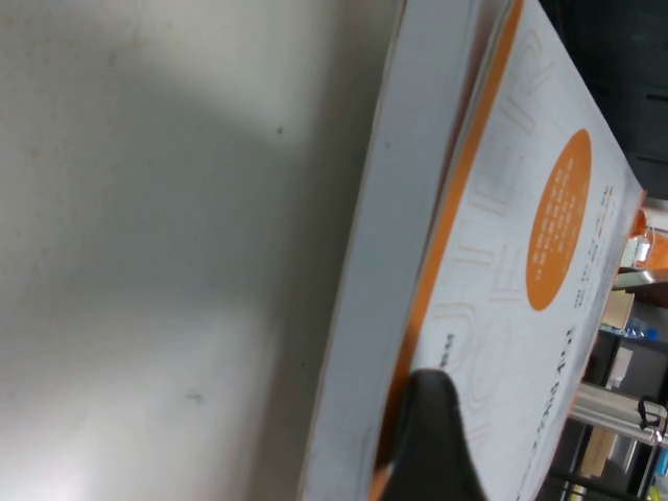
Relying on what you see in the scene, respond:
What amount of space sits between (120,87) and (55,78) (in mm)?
11

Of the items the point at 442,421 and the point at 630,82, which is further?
the point at 630,82

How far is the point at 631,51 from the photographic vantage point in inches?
7.78

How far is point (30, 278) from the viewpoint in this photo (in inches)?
3.43

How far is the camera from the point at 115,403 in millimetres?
105

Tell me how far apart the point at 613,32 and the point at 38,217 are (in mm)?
174

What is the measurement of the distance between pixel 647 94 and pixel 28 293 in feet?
0.69

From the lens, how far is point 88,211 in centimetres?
9.3

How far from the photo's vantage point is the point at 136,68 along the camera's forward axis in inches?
3.78

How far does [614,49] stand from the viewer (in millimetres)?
200

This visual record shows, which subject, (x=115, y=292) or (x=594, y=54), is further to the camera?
(x=594, y=54)

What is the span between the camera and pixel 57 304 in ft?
0.30

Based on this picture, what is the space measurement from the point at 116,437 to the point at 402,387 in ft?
0.16

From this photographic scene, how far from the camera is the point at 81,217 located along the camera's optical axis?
0.303 feet

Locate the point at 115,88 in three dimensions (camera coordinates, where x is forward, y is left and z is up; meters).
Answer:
(0.093, 0.031, 0.025)

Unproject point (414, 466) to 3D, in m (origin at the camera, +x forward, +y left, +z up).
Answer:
(0.081, -0.011, -0.026)

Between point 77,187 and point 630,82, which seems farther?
point 630,82

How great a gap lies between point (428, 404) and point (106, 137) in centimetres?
6.3

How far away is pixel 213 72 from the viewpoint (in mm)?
110

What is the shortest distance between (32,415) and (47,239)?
0.03m

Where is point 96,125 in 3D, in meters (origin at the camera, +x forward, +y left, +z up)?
(0.092, 0.034, 0.019)
